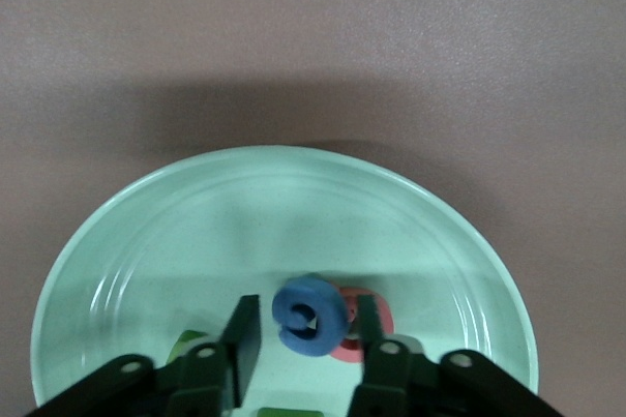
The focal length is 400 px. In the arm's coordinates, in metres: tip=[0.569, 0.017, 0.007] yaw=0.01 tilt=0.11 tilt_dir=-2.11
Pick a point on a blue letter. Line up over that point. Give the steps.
Blue letter: at (307, 316)
Going straight down, the gripper lands at: (307, 316)
Error right in the picture ≈ 0.002 m
Error up in the picture ≈ 0.006 m
Picture right, in the arm's axes = (cos(yaw), sin(yaw)) = (cos(0.01), sin(0.01)) = (1.000, 0.010)
Picture up, in the arm's axes = (-sin(yaw), cos(yaw)) = (-0.010, 1.000)
Move = error right × picture right + error up × picture up = 0.002 × (1.000, 0.010) + 0.006 × (-0.010, 1.000) = (0.002, 0.006) m
Target = tip + move = (0.569, 0.017) + (0.002, 0.006) = (0.571, 0.023) m
Distance to move = √(0.002² + 0.006²) = 0.006 m
Already lined up (within 0.02 m)? 0.006 < 0.02, so yes
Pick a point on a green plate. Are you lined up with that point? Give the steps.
Green plate: at (155, 219)
Going straight down, the gripper lands at: (307, 316)
Error right in the picture ≈ -0.060 m
Error up in the picture ≈ 0.041 m
Picture right, in the arm's axes = (cos(yaw), sin(yaw)) = (cos(0.01), sin(0.01)) = (1.000, 0.010)
Picture up, in the arm's axes = (-sin(yaw), cos(yaw)) = (-0.010, 1.000)
Move = error right × picture right + error up × picture up = -0.060 × (1.000, 0.010) + 0.041 × (-0.010, 1.000) = (-0.060, 0.040) m
Target = tip + move = (0.569, 0.017) + (-0.060, 0.040) = (0.509, 0.057) m
Distance to move = √((-0.060)² + 0.040²) = 0.072 m
Lined up (within 0.02 m)? 0.072 ≥ 0.02, so no
